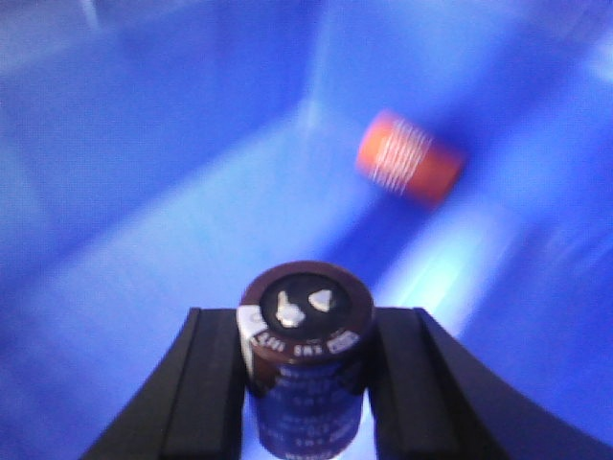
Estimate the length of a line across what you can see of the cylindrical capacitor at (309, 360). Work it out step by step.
True span ≈ 2.4 cm
Edge pixels: (245, 360), (364, 360)
Span in pixels = 364 − 245 = 119 px
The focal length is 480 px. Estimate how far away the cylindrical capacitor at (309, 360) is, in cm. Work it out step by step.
Depth = focal length × true span / span in pixels = 480 × 2.4 / 119 = 9.7 cm
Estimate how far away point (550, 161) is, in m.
0.370
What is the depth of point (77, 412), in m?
0.275
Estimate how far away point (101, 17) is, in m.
0.233
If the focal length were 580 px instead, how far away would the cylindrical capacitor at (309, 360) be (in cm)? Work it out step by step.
Depth = focal length × true span / span in pixels = 580 × 2.4 / 119 = 11.7 cm
